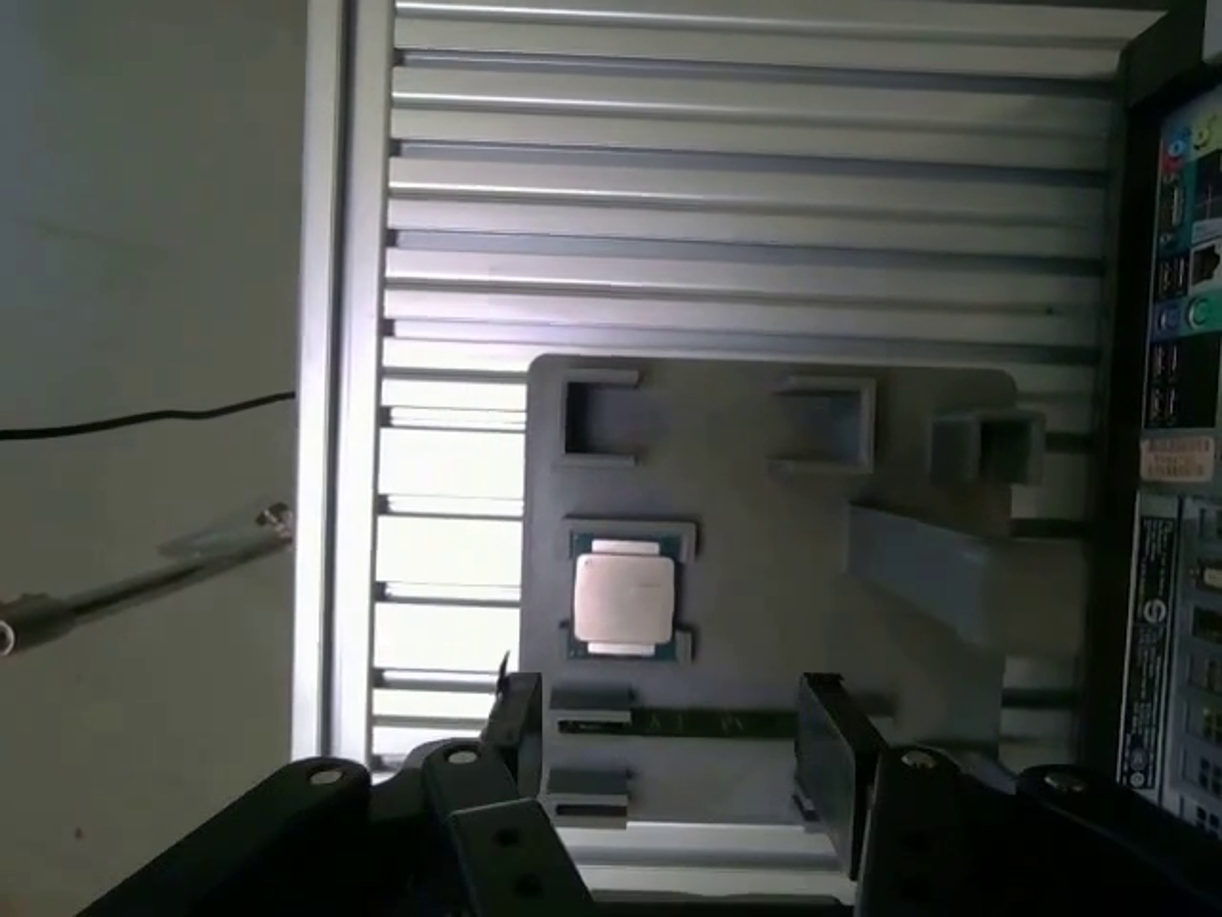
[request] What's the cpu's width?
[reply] Approx. 0.043 meters
